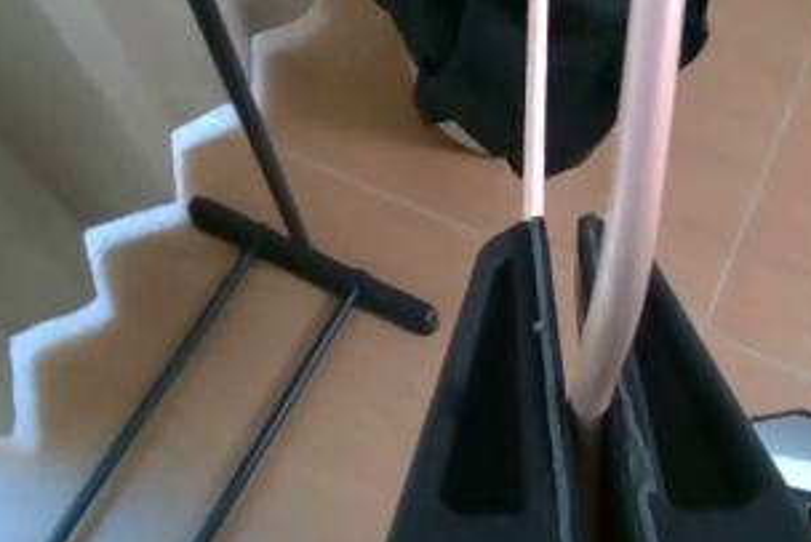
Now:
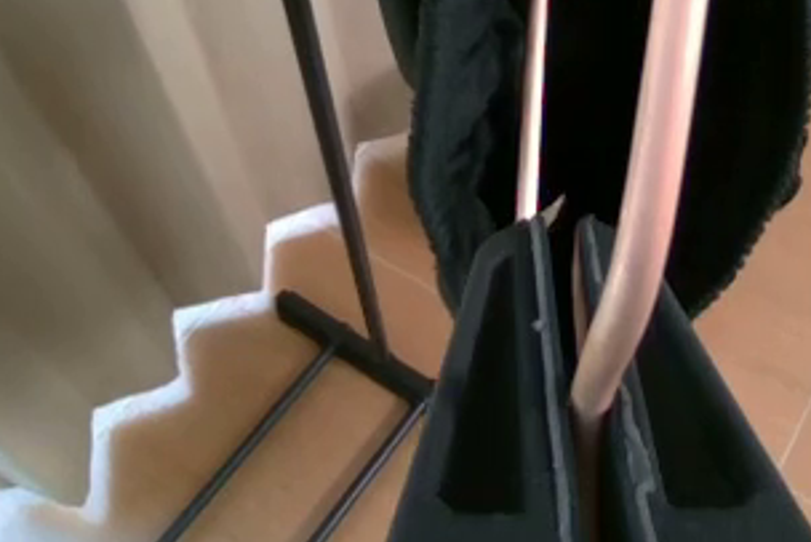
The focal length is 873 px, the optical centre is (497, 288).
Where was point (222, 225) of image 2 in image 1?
[124, 140]
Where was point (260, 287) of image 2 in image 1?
[172, 197]
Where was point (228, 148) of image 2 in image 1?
[109, 50]
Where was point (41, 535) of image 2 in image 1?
out of view
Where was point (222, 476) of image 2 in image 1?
[158, 391]
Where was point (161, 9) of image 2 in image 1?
out of view
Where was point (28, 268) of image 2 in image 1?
out of view
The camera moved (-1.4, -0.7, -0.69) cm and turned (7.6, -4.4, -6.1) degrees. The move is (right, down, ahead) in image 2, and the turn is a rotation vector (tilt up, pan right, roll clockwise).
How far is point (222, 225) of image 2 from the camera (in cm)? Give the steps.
Same point in image 1: (124, 140)
Lens distortion: small
Without the rotation = (124, 140) rotated by (-7.6, 4.4, 6.1) degrees = (217, 226)
Parallax in x = 217 - 222 = -5 px, too small to triangulate
Depth ≈ 114.9 cm
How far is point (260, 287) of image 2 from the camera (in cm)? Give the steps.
Same point in image 1: (172, 197)
Lens distortion: small
Without the rotation = (172, 197) rotated by (-7.6, 4.4, 6.1) degrees = (253, 284)
Parallax in x = 253 - 260 = -7 px, too small to triangulate
Depth ≈ 128.8 cm
